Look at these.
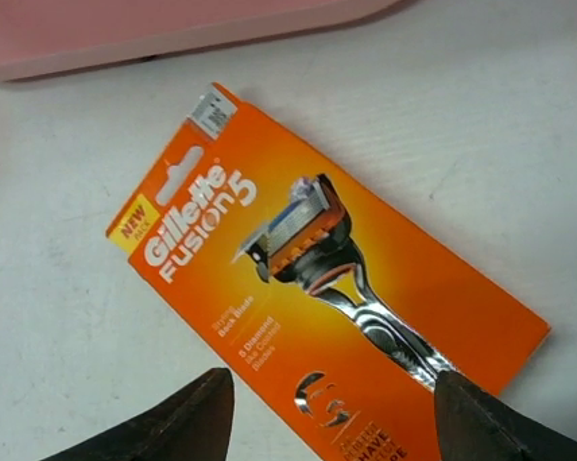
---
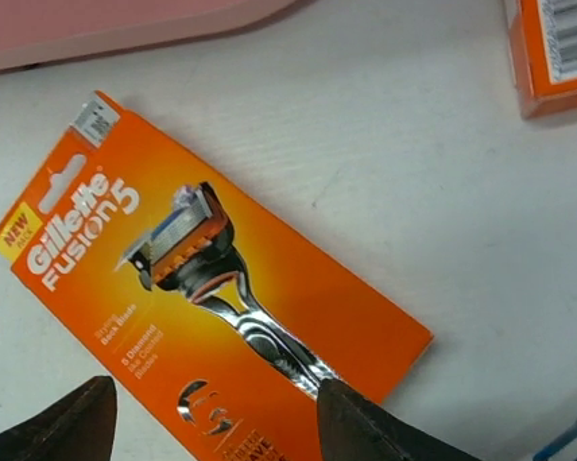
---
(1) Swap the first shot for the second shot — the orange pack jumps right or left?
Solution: left
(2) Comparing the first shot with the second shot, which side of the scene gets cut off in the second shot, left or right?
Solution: left
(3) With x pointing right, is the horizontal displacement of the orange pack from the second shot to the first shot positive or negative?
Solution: positive
